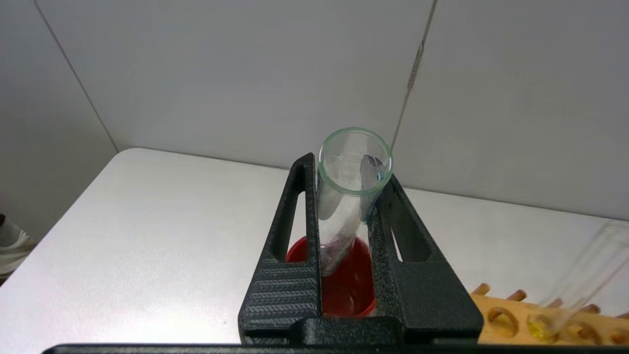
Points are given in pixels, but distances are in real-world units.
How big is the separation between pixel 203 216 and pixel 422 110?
0.29 metres

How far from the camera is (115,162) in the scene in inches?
18.21

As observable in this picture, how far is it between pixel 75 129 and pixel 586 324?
0.64 m

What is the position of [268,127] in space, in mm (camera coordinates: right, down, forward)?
(-56, -61, 408)

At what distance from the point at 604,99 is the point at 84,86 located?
23.51 inches

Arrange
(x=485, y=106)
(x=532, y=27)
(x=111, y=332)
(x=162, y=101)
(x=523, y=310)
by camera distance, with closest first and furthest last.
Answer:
(x=523, y=310)
(x=532, y=27)
(x=111, y=332)
(x=485, y=106)
(x=162, y=101)

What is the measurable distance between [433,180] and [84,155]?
0.55m

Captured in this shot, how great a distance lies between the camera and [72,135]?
494 millimetres

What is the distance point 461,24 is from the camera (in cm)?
28.3

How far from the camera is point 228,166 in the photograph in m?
0.46

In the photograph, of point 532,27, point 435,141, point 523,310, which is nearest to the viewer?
point 523,310

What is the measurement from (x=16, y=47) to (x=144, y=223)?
0.27 meters

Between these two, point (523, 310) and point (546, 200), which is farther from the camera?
point (546, 200)

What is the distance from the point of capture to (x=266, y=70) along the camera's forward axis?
1.147 ft

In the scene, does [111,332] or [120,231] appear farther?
[120,231]

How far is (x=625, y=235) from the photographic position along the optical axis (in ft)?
1.31

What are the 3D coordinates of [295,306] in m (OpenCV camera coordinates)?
(-0.004, 0.030, 0.071)

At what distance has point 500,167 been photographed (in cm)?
39.0

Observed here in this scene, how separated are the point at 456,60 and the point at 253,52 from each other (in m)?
0.21

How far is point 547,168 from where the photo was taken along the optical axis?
0.38 meters

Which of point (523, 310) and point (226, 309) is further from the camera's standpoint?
point (226, 309)

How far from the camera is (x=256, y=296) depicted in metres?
0.07

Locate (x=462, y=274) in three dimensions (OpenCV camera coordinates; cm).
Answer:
(17.0, 11.2, 35.6)
